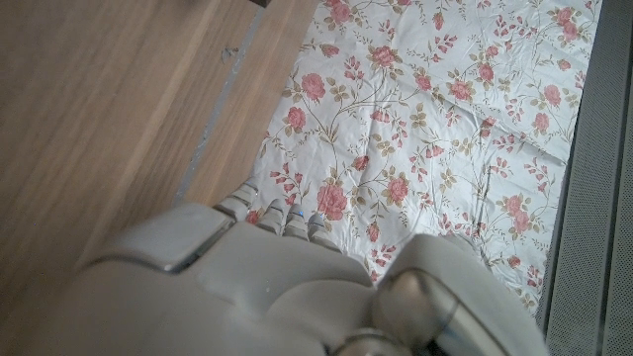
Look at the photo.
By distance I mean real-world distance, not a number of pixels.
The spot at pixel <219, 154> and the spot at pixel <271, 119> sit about 25.8 centimetres from each other.
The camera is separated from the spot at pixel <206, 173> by 28.0 centimetres.
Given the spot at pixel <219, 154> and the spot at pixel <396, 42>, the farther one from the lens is the spot at pixel <396, 42>.
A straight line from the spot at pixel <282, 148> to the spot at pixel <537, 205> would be 74.0 centimetres long.
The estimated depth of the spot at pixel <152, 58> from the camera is 14.3 centimetres.
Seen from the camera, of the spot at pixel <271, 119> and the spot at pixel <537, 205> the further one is the spot at pixel <537, 205>.
